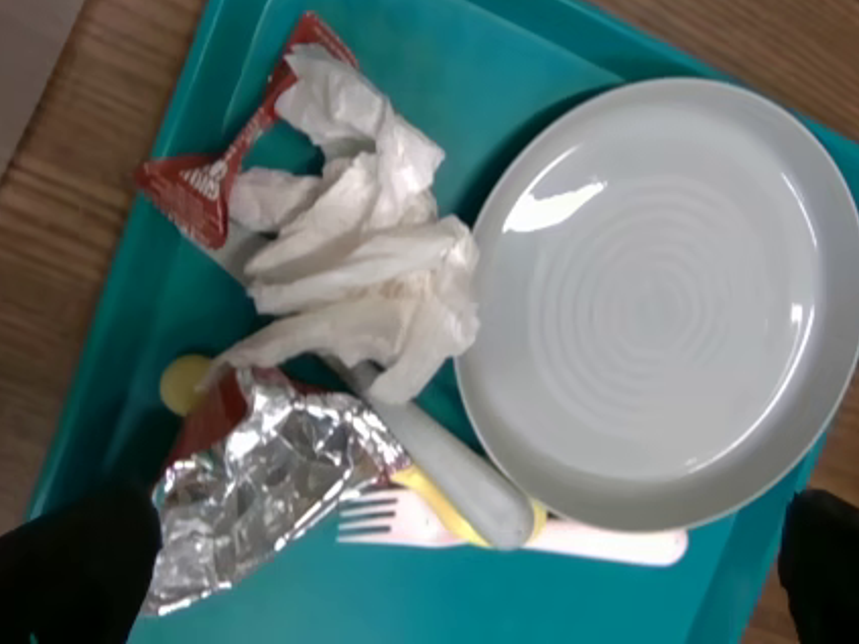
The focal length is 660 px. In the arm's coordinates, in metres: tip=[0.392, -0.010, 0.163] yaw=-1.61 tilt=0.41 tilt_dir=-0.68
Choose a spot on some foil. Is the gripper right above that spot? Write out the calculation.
Foil: at (309, 449)
Where the gripper would land: (376, 339)
Offset right in the image ≈ -0.022 m
Offset up in the image ≈ -0.038 m
Image right, in the arm's axes = (cos(yaw), sin(yaw)) = (cos(-1.61), sin(-1.61)) = (-0.039, -0.999)
Image up, in the arm's axes = (-sin(yaw), cos(yaw)) = (0.999, -0.039)
Move = offset right * image right + offset up * image up = -0.022 * (-0.039, -0.999) + (-0.038) * (0.999, -0.039) = (-0.037, 0.023) m
New position = tip + move = (0.392, -0.010) + (-0.037, 0.023) = (0.355, 0.013) m
Length of the move = sqrt((-0.037)^2 + 0.023^2) = 0.044 m
Lined up (within 0.02 m)? 0.044 >= 0.02, so no
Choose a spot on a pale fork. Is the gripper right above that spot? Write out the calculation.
Pale fork: at (390, 519)
Where the gripper would land: (376, 339)
Offset right in the image ≈ 0.009 m
Offset up in the image ≈ -0.084 m
Image right, in the arm's axes = (cos(yaw), sin(yaw)) = (cos(-1.61), sin(-1.61)) = (-0.039, -0.999)
Image up, in the arm's axes = (-sin(yaw), cos(yaw)) = (0.999, -0.039)
Move = offset right * image right + offset up * image up = 0.009 * (-0.039, -0.999) + (-0.084) * (0.999, -0.039) = (-0.084, -0.006) m
New position = tip + move = (0.392, -0.010) + (-0.084, -0.006) = (0.308, -0.016) m
Length of the move = sqrt((-0.084)^2 + (-0.006)^2) = 0.084 m
Lined up (within 0.02 m)? 0.084 >= 0.02, so no
